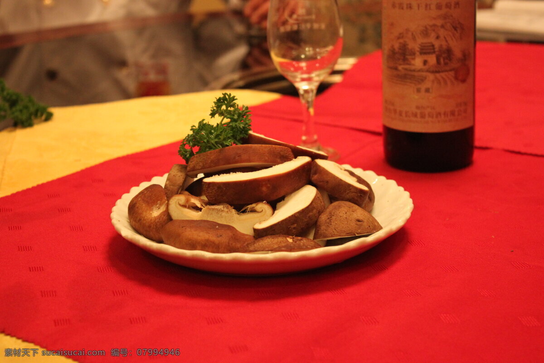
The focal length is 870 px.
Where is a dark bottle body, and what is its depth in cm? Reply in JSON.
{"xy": [428, 149], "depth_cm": 72.6}
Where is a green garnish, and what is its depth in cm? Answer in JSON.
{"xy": [219, 130], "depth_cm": 59.6}
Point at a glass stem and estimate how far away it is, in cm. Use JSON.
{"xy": [308, 116], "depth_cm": 79.2}
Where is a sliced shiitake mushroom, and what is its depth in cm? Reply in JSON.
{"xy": [258, 183], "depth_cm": 55.6}
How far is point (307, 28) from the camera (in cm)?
74.2
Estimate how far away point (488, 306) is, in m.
0.512
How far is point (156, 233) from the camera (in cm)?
56.2
